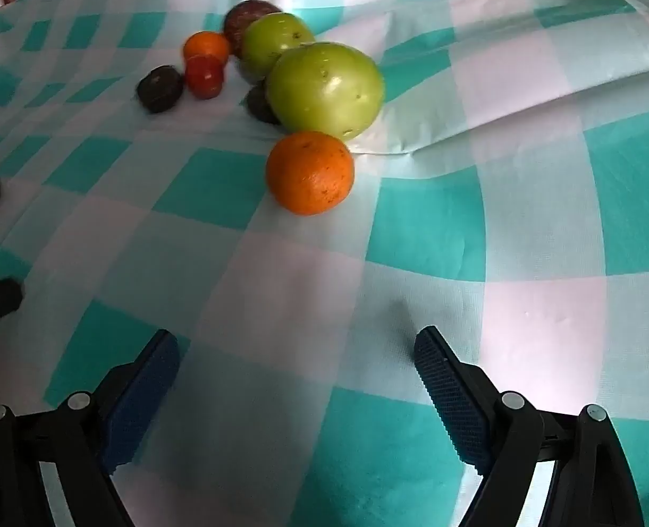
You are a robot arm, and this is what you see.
- What distance is pixel <376, 100> from the camera at? (in mm) Use a full sentence.
- From the lens, pixel <376, 100> is about 158 millimetres away.
- What's the distance from my viewpoint to pixel <406, 20>? (in mm) Use a full sentence.
- The distance between the lens and pixel <406, 20> is 182 millimetres.
- What is the distance between the camera and pixel <121, 460>? (in mm) Use a full sentence.
- The distance between the camera and pixel <121, 460> comes out to 61 millimetres.
